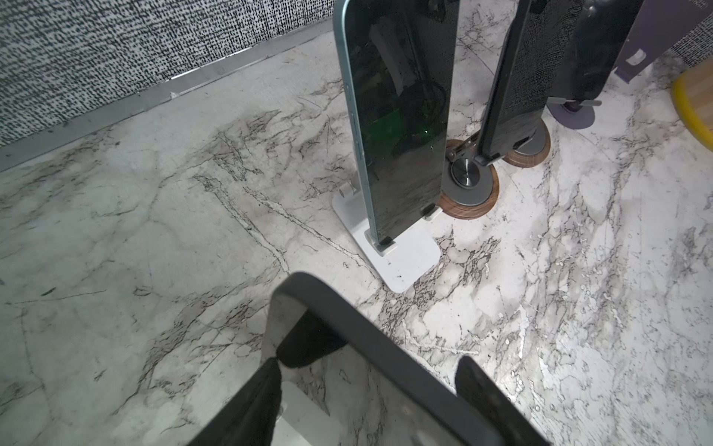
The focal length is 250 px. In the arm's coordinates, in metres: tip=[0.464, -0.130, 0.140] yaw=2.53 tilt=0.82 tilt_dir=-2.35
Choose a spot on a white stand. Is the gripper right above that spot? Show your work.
White stand: at (402, 262)
Going straight down, the gripper lands at: (338, 344)
Error right in the image ≈ 0.060 m
Error up in the image ≈ 0.068 m
Image right, in the arm's axes = (cos(yaw), sin(yaw)) = (cos(2.53), sin(2.53)) = (-0.819, 0.574)
Image up, in the arm's axes = (-sin(yaw), cos(yaw)) = (-0.574, -0.819)
Move = error right × image right + error up × image up = 0.060 × (-0.819, 0.574) + 0.068 × (-0.574, -0.819) = (-0.088, -0.021) m
Goal = tip + move = (0.464, -0.130) + (-0.088, -0.021) = (0.376, -0.151) m
Length of the move = √((-0.088)² + (-0.021)²) = 0.090 m
Lined up (within 0.02 m)? 0.090 ≥ 0.02, so no
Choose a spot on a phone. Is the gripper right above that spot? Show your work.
Phone: at (394, 38)
Going straight down, the gripper lands at: (338, 344)
Error right in the image ≈ 0.011 m
Error up in the image ≈ 0.130 m
Image right, in the arm's axes = (cos(yaw), sin(yaw)) = (cos(2.53), sin(2.53)) = (-0.819, 0.574)
Image up, in the arm's axes = (-sin(yaw), cos(yaw)) = (-0.574, -0.819)
Move = error right × image right + error up × image up = 0.011 × (-0.819, 0.574) + 0.130 × (-0.574, -0.819) = (-0.084, -0.100) m
Goal = tip + move = (0.464, -0.130) + (-0.084, -0.100) = (0.380, -0.230) m
Length of the move = √((-0.084)² + (-0.100)²) = 0.131 m
Lined up (within 0.02 m)? 0.131 ≥ 0.02, so no
